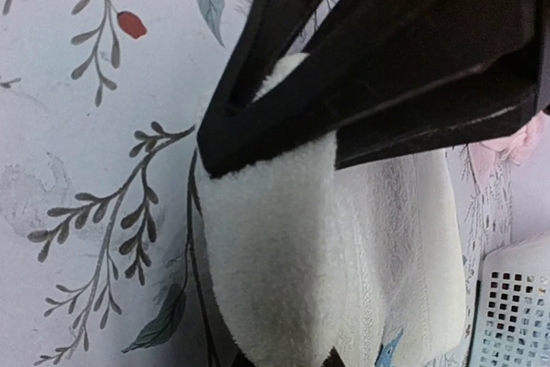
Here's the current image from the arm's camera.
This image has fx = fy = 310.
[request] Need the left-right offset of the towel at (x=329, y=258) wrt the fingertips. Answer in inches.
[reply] right by 0.4
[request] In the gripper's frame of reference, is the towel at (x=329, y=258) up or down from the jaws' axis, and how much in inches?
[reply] up by 1.6
